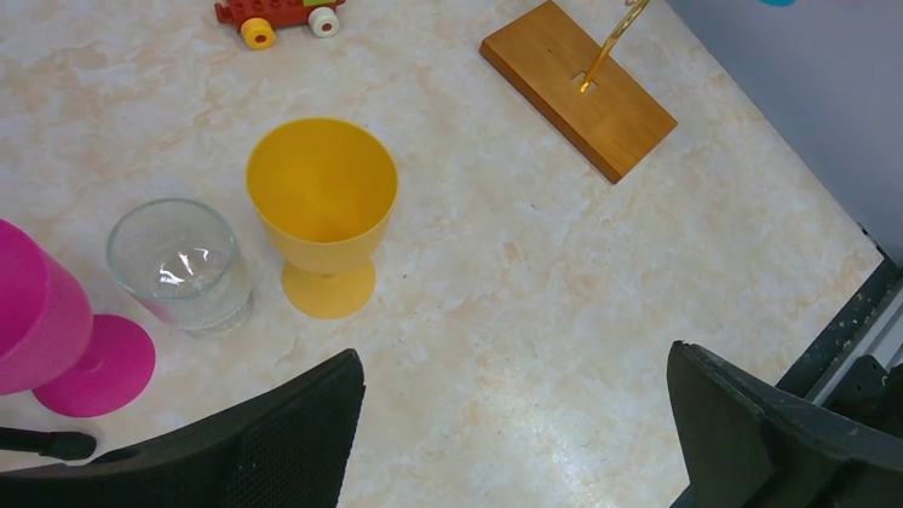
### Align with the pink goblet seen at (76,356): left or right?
Left.

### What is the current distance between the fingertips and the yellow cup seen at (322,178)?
Approximately 25.9 cm.

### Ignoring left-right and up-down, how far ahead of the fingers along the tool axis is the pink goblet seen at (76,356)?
Approximately 7.4 cm.

